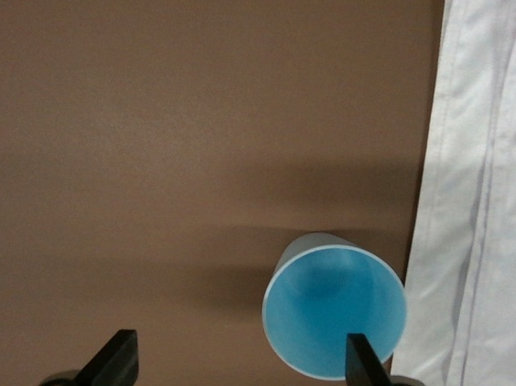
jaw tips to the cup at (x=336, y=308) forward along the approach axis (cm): 9.1
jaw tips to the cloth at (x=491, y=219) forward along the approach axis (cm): 9.6
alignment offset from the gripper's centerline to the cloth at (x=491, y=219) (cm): right 17.4, up 5.1
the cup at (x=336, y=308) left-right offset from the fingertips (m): right 0.062
